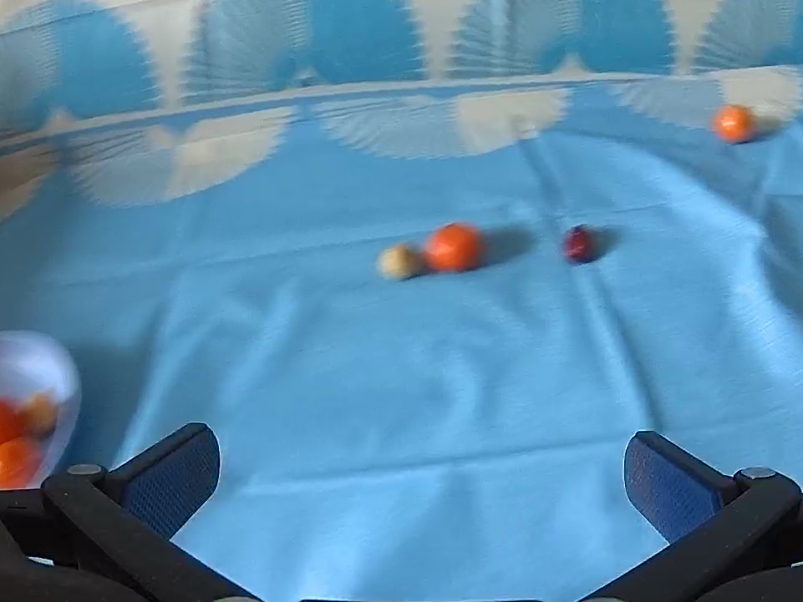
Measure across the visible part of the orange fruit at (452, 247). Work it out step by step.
Physical size ≈ 4.3 cm
Edge pixels: (424, 247), (484, 247)
Apparent size = 484 - 424 = 60 px
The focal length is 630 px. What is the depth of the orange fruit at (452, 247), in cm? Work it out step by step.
Depth = focal length * physical size / apparent size = 630 * 4.3 / 60 = 45.1 cm
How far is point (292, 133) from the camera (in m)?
0.63
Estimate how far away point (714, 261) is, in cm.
42.1
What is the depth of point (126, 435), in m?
0.35
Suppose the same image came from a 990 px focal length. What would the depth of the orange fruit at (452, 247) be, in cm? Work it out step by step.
Depth = focal length * physical size / apparent size = 990 * 4.3 / 60 = 71.0 cm
